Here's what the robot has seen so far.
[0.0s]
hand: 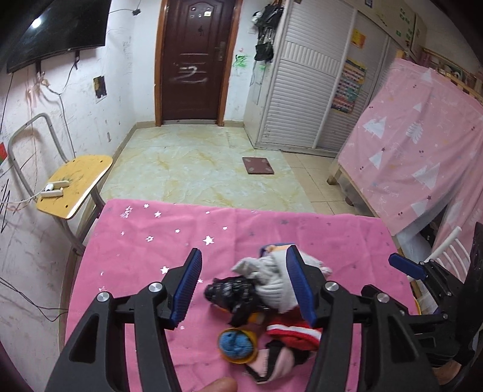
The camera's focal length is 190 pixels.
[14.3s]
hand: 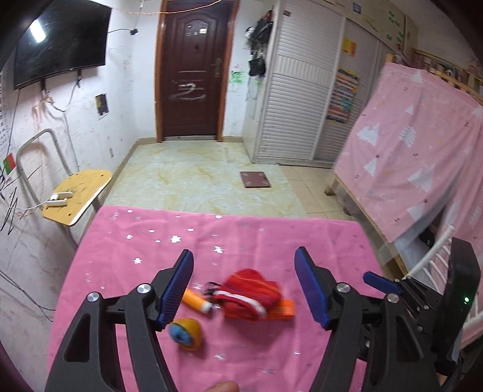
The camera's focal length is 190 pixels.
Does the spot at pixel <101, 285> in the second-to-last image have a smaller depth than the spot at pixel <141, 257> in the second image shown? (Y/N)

Y

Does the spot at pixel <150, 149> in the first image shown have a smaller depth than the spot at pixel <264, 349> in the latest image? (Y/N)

N

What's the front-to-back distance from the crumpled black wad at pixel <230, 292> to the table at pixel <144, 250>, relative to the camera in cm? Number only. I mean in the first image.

5.8

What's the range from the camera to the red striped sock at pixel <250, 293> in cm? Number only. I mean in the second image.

20.1

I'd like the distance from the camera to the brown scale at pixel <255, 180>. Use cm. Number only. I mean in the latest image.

179.9

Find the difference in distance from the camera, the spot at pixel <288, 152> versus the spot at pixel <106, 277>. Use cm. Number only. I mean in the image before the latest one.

186.4

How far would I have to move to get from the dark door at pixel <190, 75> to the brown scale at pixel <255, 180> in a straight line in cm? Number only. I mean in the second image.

152.9

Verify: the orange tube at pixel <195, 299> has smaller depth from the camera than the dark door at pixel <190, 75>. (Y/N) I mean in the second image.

Y

